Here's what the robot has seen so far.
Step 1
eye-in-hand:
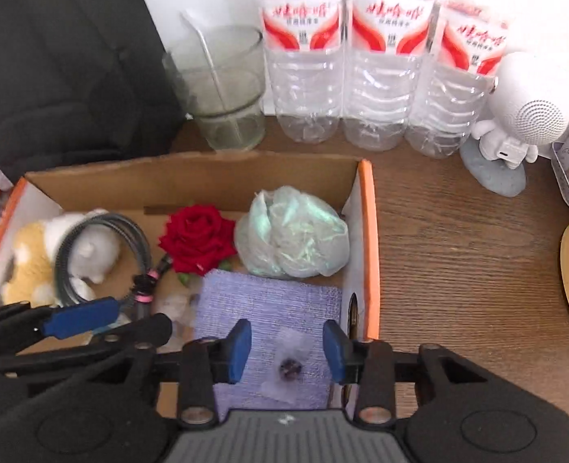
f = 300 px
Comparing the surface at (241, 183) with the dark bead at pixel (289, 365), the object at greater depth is the surface at (241, 183).
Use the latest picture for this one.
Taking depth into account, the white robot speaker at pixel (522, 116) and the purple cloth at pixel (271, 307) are 24.9 cm apart.
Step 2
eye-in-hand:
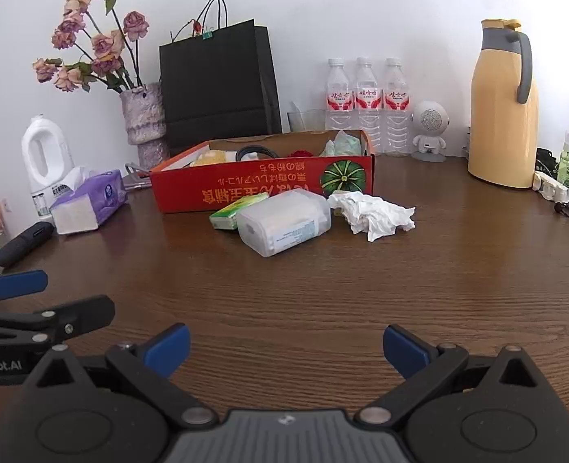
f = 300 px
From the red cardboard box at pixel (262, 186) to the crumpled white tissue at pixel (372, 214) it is 15.7 cm.
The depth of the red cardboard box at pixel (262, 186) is 40.4 cm.
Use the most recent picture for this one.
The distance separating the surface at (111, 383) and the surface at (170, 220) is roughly 38.5 cm.
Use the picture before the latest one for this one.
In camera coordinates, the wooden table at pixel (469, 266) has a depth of 21.3 cm.
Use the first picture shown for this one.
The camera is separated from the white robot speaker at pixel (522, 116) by 17.4 cm.
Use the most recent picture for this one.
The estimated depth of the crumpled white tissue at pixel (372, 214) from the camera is 31.7 cm.
